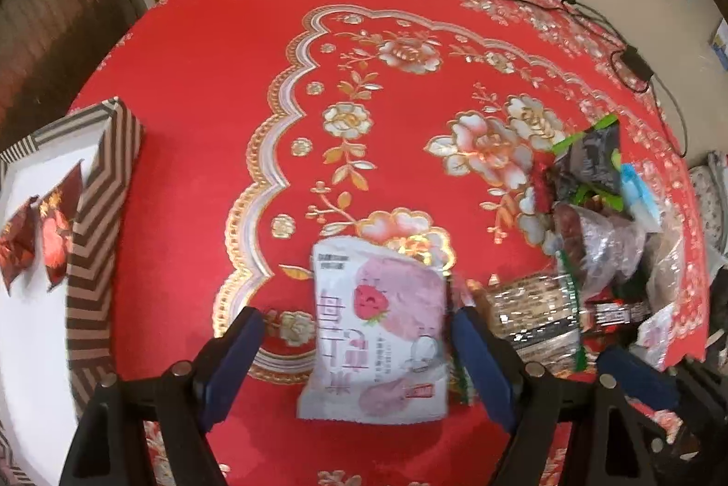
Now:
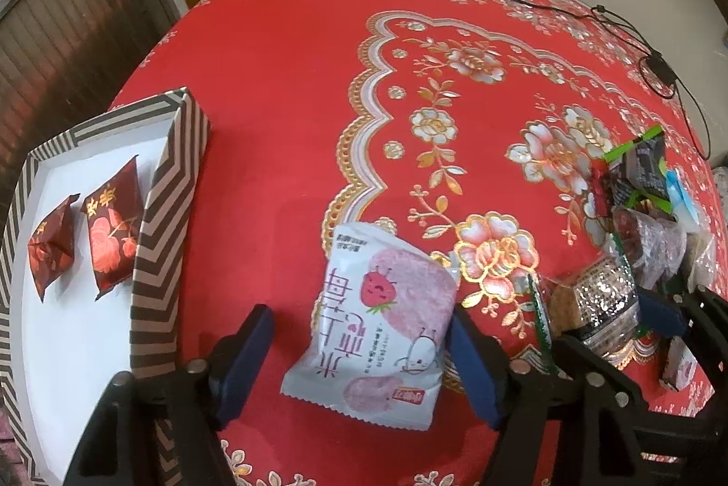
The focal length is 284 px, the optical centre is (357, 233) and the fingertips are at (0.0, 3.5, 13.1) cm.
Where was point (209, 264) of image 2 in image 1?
[135, 259]
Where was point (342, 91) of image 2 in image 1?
[263, 90]
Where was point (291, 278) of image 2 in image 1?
[199, 273]
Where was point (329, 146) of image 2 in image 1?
[241, 146]
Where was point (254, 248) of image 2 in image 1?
[169, 245]
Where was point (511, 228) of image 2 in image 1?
[422, 225]
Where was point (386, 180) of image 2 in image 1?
[289, 177]
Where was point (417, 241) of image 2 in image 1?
[313, 238]
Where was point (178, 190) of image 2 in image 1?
[108, 193]
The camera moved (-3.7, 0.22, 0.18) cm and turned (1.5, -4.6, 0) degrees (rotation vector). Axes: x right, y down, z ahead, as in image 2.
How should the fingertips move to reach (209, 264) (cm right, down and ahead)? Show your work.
Match in image 1: (135, 259)
Lens distortion: too large to triangulate
Depth ≈ 12.6 cm
Right of the camera ≈ -7.3 cm
Down from the camera ≈ 1.5 cm
Offset = (right, down, depth) − fingertips = (-7.3, 1.5, 12.6) − (0.0, 3.5, 13.1) = (-7.3, -2.0, -0.5) cm
If I closed now, would that point be between the fingertips? no
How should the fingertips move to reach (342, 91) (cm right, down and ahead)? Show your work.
Match in image 1: (263, 90)
Lens distortion: too large to triangulate
Depth ≈ 15.8 cm
Right of the camera ≈ -0.9 cm
Down from the camera ≈ -8.6 cm
Offset = (right, down, depth) − fingertips = (-0.9, -8.6, 15.8) − (0.0, 3.5, 13.1) = (-0.9, -12.1, 2.7) cm
If I closed now, would that point be between the fingertips? no
